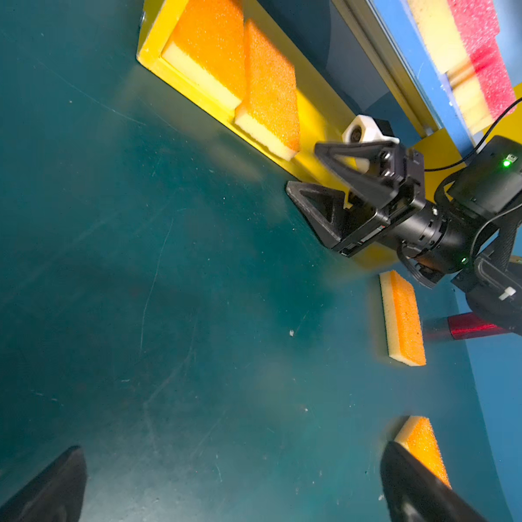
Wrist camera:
Q: Does the robot need to move its hand up or down, as its camera sees things, to point at the orange sponge seen at (203, 49)?
A: The gripper should go up.
Q: Sideways, where's the orange sponge seen at (203, 49) compared to the fingertips in cm?
A: Looks like 1.9 cm left.
Q: how far forward must the claw go to be level with the orange sponge seen at (203, 49)
In cm, please.
A: Approximately 20.6 cm.
